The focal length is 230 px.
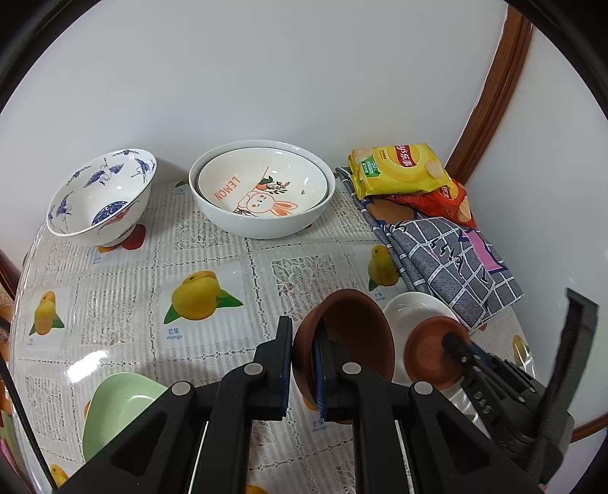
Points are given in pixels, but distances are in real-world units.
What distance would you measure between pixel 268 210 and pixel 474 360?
0.304 m

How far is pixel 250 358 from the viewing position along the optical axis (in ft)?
0.704

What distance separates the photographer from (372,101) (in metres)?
0.338

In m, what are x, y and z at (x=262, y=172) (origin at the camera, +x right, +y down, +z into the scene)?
(-0.062, -0.151, 0.359)

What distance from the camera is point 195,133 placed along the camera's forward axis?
29.9 centimetres

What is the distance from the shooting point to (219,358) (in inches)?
8.19

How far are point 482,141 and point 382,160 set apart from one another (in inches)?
14.11

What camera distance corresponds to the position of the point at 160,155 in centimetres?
30.3

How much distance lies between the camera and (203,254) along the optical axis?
0.275 metres

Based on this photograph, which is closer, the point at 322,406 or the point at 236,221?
the point at 322,406

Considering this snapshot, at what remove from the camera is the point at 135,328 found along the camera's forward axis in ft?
0.657

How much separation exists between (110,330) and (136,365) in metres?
0.055

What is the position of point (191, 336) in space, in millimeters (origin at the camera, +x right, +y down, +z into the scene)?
(-111, 74, 214)

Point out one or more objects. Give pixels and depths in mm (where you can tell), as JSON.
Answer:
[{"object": "brown bowl", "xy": [353, 331], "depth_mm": 130}, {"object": "green bowl", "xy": [118, 409]}, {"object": "blue-and-white bowl", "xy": [101, 198]}, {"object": "white plate", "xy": [414, 310], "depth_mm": 233}, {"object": "white lemon-print bowl", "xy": [262, 190], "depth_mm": 347}]

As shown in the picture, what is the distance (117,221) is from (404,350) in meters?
0.328

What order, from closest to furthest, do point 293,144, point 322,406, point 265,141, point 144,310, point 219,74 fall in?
point 322,406 < point 144,310 < point 219,74 < point 265,141 < point 293,144

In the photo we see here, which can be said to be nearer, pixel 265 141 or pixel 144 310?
pixel 144 310

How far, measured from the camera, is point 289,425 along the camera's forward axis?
18.3 centimetres
